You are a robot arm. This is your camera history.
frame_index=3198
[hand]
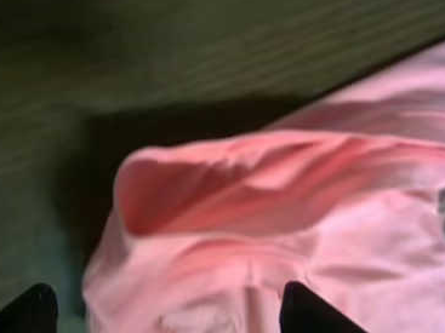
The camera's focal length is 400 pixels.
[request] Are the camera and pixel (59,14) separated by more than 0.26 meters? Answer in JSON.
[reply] {"result": false}
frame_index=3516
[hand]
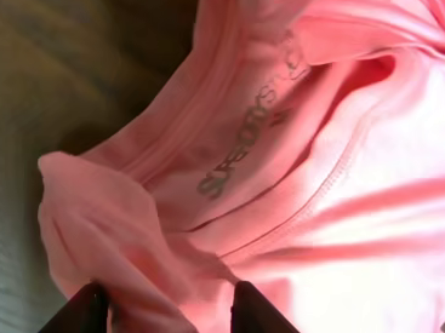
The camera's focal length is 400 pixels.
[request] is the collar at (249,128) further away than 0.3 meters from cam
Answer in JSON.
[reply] {"result": false}
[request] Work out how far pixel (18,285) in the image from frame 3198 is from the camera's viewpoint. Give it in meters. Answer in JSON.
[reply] {"result_m": 0.176}
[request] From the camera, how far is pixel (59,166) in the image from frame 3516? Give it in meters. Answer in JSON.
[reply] {"result_m": 0.114}
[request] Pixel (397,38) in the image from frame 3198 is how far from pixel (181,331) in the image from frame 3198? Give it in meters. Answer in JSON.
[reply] {"result_m": 0.194}
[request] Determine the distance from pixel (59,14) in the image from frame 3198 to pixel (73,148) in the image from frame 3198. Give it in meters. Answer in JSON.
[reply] {"result_m": 0.061}
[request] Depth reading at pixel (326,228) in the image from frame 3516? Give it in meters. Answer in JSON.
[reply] {"result_m": 0.169}
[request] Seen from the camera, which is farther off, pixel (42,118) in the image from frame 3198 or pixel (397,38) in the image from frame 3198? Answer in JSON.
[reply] {"result": "pixel (397,38) in the image from frame 3198"}
